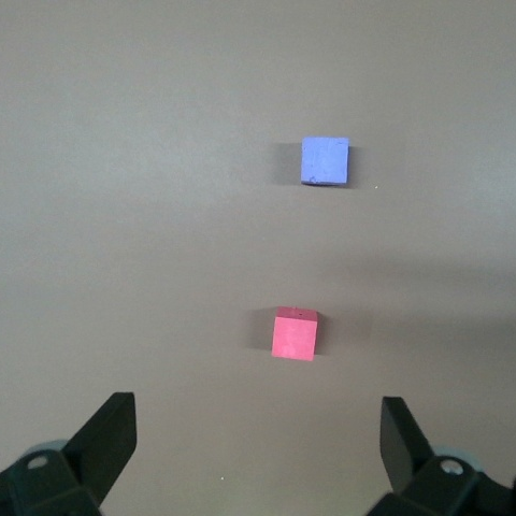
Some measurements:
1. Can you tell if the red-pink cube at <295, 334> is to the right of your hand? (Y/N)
Y.
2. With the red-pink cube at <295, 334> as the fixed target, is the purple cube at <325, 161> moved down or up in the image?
Down.
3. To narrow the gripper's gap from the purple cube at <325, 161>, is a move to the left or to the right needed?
Right.
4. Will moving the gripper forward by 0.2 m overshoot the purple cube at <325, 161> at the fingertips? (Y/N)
N.
